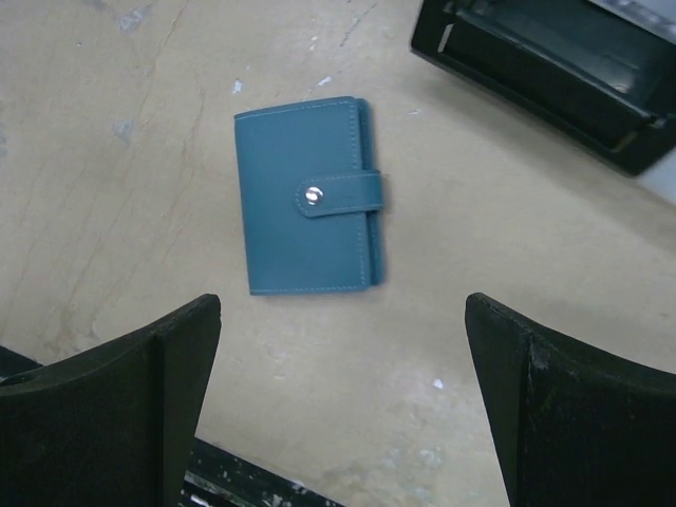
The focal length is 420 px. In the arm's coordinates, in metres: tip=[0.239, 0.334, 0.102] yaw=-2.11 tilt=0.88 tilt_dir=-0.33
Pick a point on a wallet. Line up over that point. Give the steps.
Wallet: at (311, 185)
Going straight down, the gripper lands at: (379, 282)
Offset right in the image ≈ -0.034 m
Offset up in the image ≈ 0.052 m
Image right, in the arm's axes = (cos(yaw), sin(yaw)) = (cos(-2.11), sin(-2.11)) = (-0.513, -0.858)
Image up, in the arm's axes = (-sin(yaw), cos(yaw)) = (0.858, -0.513)
Move = offset right × image right + offset up × image up = -0.034 × (-0.513, -0.858) + 0.052 × (0.858, -0.513) = (0.062, 0.002) m
New position = tip + move = (0.239, 0.334) + (0.062, 0.002) = (0.301, 0.336) m
Distance to move = √(0.062² + 0.002²) = 0.062 m
Already lined up (within 0.02 m)? 0.062 ≥ 0.02, so no
